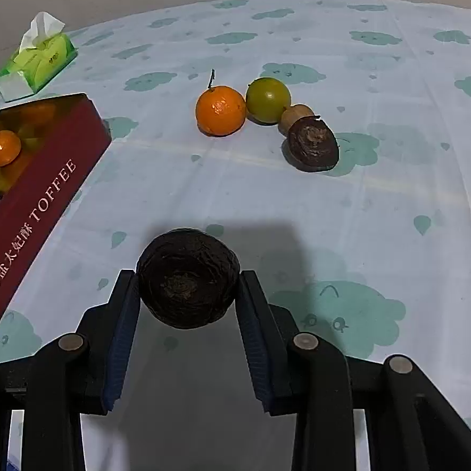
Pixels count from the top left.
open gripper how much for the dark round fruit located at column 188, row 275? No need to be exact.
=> Close to 4 cm.
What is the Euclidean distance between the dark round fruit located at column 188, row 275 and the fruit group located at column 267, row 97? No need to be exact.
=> My estimate is 17 cm.
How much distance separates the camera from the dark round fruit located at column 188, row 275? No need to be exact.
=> 11 cm or so.
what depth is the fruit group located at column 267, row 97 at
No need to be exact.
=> Its depth is about 23 cm.
